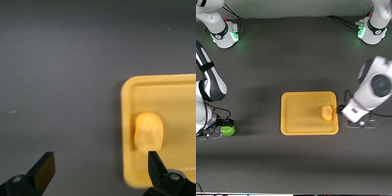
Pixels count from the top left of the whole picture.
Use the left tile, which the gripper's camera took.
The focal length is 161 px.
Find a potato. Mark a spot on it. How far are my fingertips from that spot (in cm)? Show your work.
Where the fingertips would meet: pixel (101, 162), depth ≈ 16.4 cm
Potato: pixel (148, 130), depth ≈ 33.7 cm
Forward = object depth - fingertip depth = 33.7 - 16.4 = 17.3 cm
Right of the fingertips ≈ 8.7 cm
Down from the fingertips ≈ 0.0 cm
Straight-line distance = √(forward² + right² + down²) = √(17.3² + 8.7² + 0.0²) = 19.4 cm
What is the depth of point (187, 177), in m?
0.391
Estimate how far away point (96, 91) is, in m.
0.370
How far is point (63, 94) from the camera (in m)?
0.370
